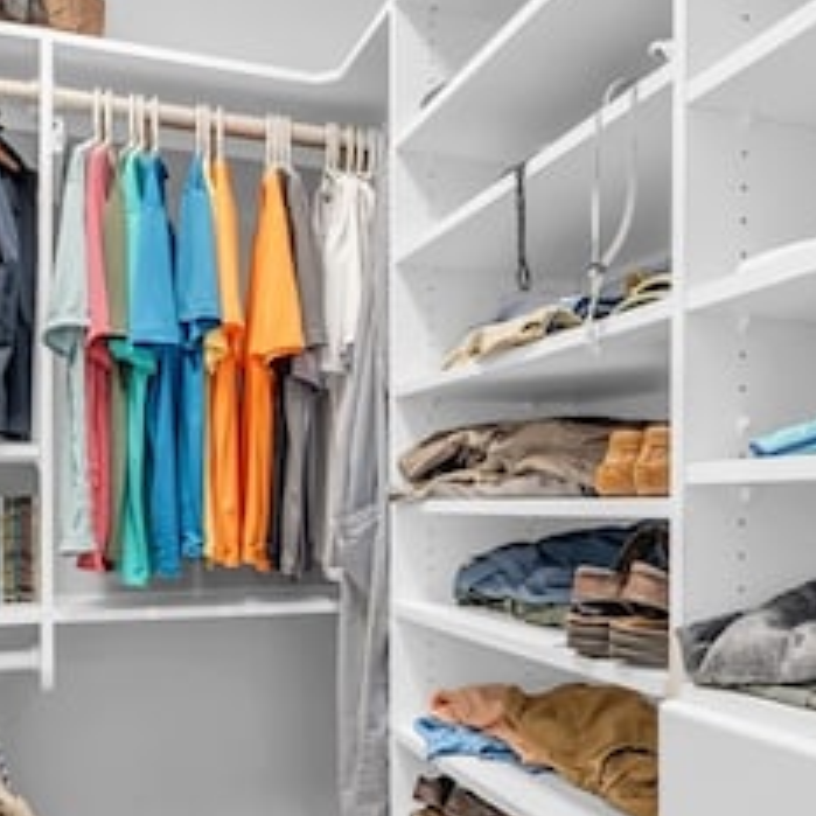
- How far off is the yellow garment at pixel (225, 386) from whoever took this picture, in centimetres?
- It's roughly 216.9 centimetres from the lens.
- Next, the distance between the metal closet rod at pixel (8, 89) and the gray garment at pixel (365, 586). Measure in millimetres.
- Around 1033 millimetres.
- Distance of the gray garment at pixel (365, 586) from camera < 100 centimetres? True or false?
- false
